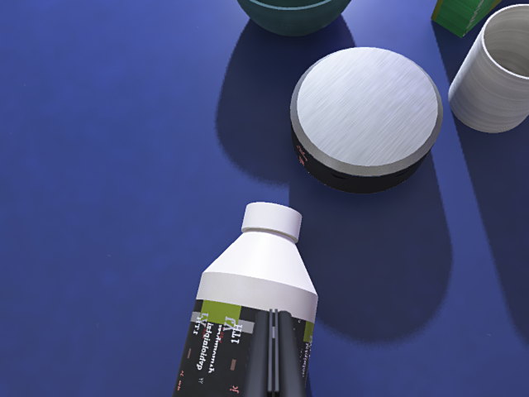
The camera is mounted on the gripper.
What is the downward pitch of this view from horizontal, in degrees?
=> 69
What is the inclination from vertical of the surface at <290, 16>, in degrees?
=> 4
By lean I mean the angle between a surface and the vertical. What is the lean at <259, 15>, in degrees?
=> 9
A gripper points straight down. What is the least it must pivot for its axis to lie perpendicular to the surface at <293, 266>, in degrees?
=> 52
